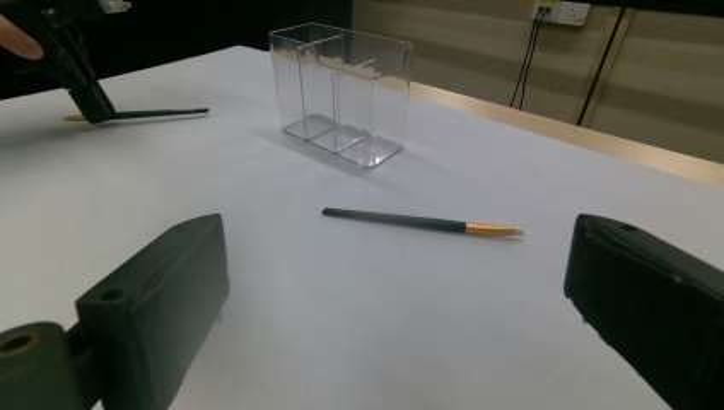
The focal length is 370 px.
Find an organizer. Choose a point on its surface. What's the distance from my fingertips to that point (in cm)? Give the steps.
Where the fingertips would meet: pixel (390, 225), depth ≈ 11.2 cm
Organizer: pixel (320, 108), depth ≈ 34.4 cm
Forward = object depth - fingertip depth = 34.4 - 11.2 = 23.2 cm
Right of the fingertips ≈ -4.7 cm
Down from the fingertips ≈ -9.5 cm
Total distance = sqrt(forward^2 + right^2 + down^2) = sqrt(23.2^2 + (-4.7)^2 + (-9.5)^2) = 25.5 cm
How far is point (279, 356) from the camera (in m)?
0.197
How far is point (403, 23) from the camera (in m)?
1.598
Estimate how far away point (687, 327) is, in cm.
6.2
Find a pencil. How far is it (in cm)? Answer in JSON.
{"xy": [446, 226], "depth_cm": 27.4}
